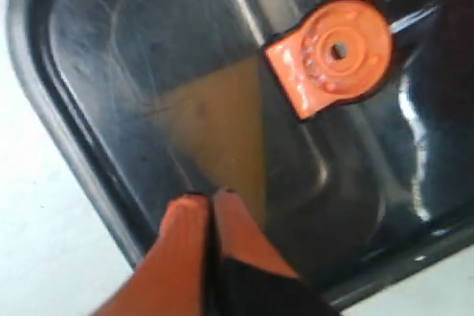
the orange valve camera range	16.5 cm
the orange valve grasp width	4.1 cm
